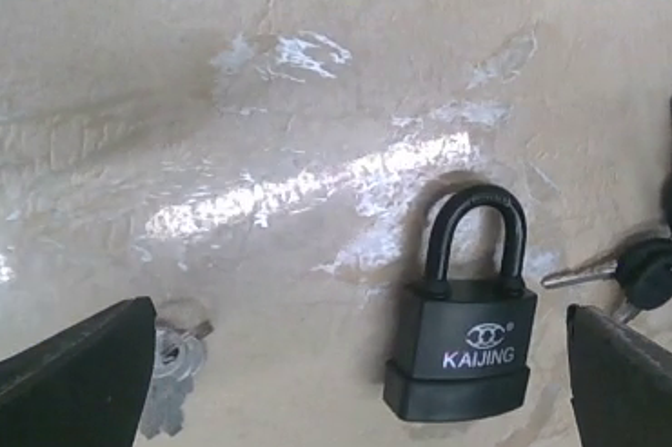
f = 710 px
Q: Is the shackle at x=464, y=202 on the left or right of the gripper as seen in the photo?
Options: left | right
A: right
Q: How much does the wrist need to advance for the fingertips to be even with the shackle at x=464, y=202?
Options: 9.1cm | 14.9cm
A: 9.1cm
Q: Relative to my fingertips, how far to the side is the black padlock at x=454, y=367?
Options: 3.0cm to the right | 3.0cm to the left
A: 3.0cm to the right
Q: How far does the TCP still need to travel forward to reach the level of the black padlock?
Options: 1.1cm | 0.6cm | 2.3cm | 4.8cm
A: 4.8cm
